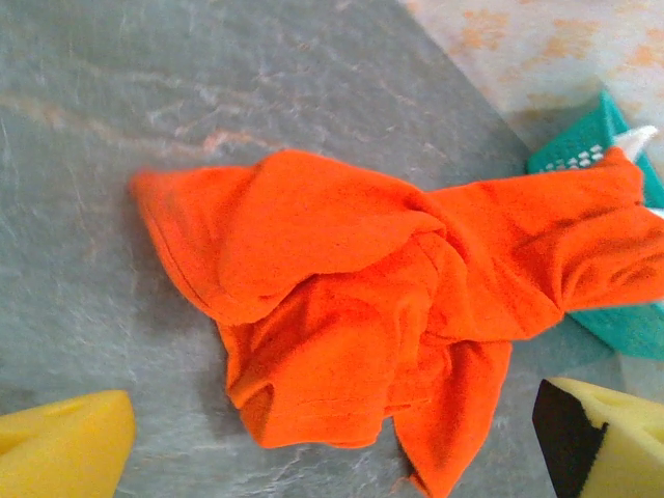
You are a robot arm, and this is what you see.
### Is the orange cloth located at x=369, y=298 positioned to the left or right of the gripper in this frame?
Right.

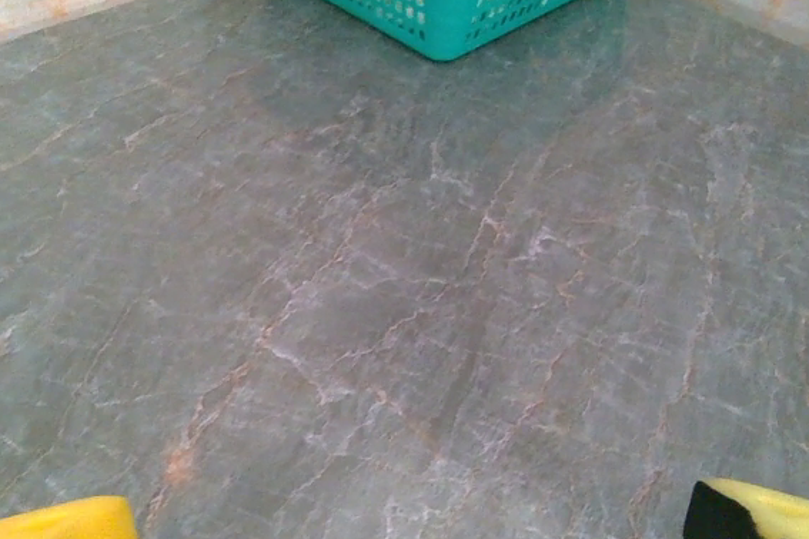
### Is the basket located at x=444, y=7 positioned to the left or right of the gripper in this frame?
Right.

